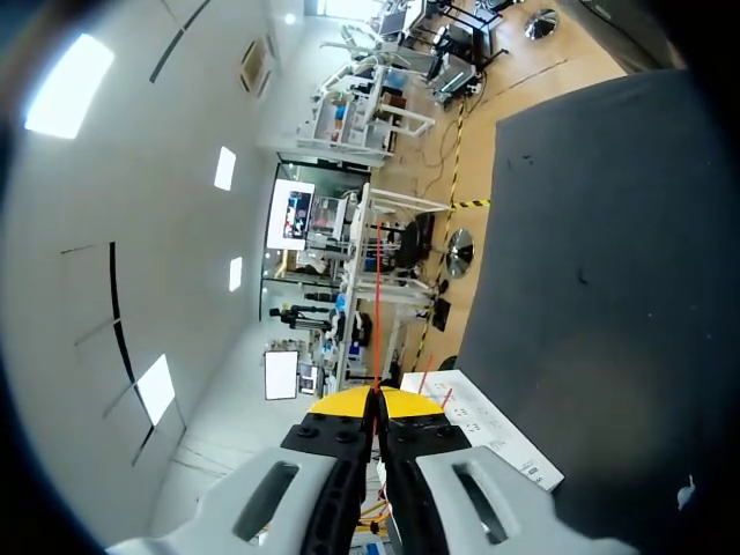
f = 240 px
| the point at x=285, y=259 or the point at x=398, y=290 in front | the point at x=398, y=290 |
| the point at x=490, y=427 z-depth | 25cm |
| the point at x=454, y=127 depth | 188cm |
| sensor-to-point at x=168, y=328 distance | 199cm |
| Distance (the point at x=490, y=427, the point at x=398, y=290) | 182cm |
